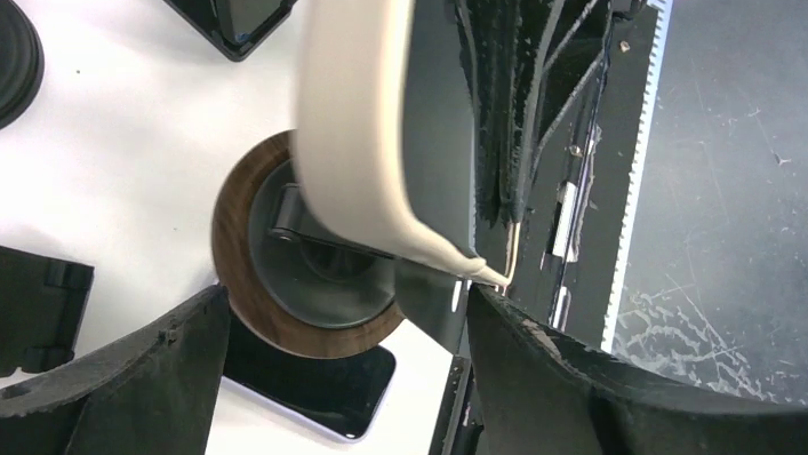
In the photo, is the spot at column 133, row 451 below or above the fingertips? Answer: below
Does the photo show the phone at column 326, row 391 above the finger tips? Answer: no
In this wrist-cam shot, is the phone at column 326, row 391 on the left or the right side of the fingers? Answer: left
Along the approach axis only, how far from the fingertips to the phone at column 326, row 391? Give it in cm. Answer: 5.7
